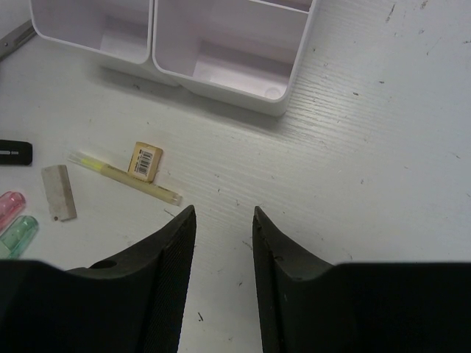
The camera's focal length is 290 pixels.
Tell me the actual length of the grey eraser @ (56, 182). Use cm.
approx. 5.4 centimetres
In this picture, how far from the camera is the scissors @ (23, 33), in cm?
approx. 28.7 centimetres
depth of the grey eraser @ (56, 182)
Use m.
approx. 0.281 metres
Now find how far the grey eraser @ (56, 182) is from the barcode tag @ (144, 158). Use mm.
approx. 98 millimetres
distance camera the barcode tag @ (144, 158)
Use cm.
approx. 26.2 centimetres
